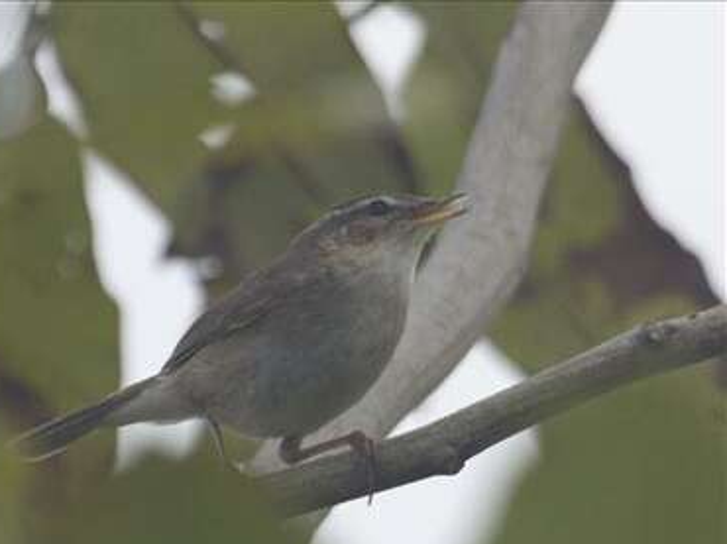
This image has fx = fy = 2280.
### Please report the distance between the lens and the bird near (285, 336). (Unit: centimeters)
Depth: 52.1 centimeters.

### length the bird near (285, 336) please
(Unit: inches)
Around 4.5 inches, longest side.

